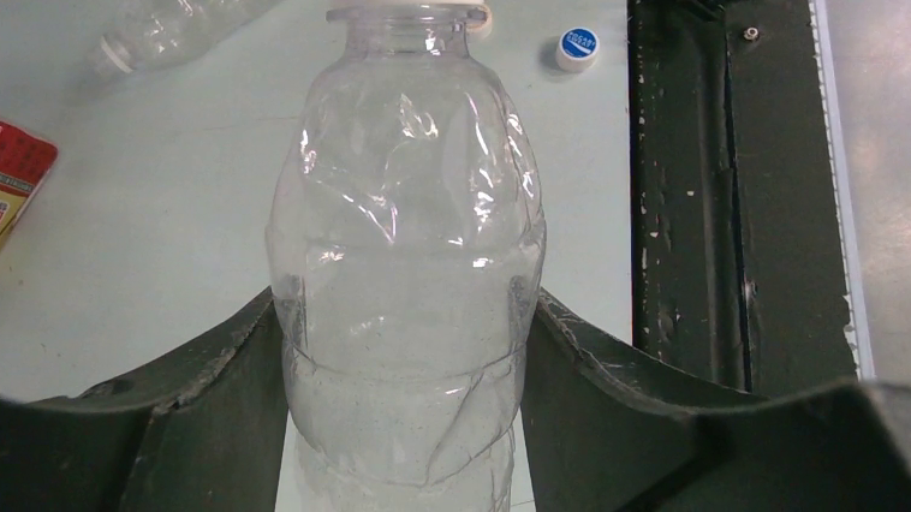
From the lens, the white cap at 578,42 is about three hundred seventy-four millimetres away.
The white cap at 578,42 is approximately thirty millimetres in width.
